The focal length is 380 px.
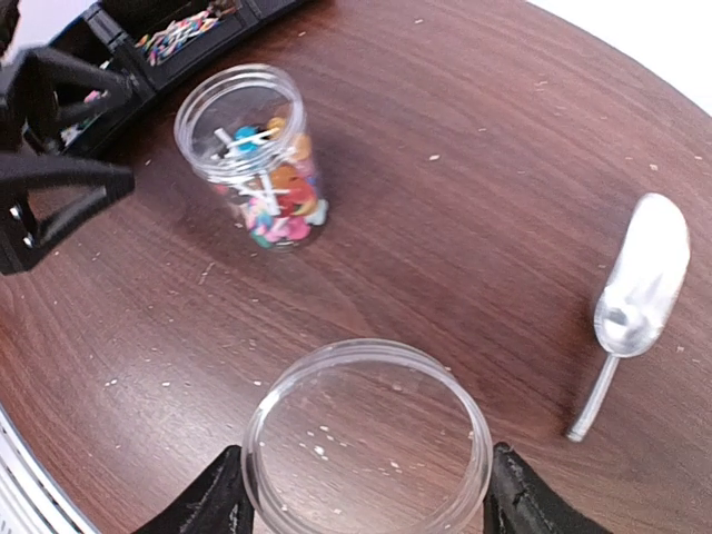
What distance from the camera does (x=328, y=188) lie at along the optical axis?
0.923 feet

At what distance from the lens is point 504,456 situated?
0.08 m

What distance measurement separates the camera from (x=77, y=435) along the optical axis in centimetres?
22.8

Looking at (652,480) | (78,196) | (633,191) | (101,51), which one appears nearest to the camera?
(652,480)

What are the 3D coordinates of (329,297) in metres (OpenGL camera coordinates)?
(-0.022, -0.023, -0.257)

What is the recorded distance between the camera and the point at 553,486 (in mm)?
210

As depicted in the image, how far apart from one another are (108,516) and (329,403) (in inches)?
8.49

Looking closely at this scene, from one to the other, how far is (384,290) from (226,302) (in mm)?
113

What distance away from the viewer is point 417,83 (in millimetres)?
311

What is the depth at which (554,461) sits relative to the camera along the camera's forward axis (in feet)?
0.71

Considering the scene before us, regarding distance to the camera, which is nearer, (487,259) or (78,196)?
(487,259)

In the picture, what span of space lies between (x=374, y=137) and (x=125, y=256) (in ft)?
0.75

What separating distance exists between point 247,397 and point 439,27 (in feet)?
1.27

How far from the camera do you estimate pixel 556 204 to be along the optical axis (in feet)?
0.89

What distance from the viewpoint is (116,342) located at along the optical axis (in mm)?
251

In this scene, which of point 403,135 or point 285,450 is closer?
point 285,450

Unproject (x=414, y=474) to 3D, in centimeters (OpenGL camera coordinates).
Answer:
(3.4, -13.7, -21.9)
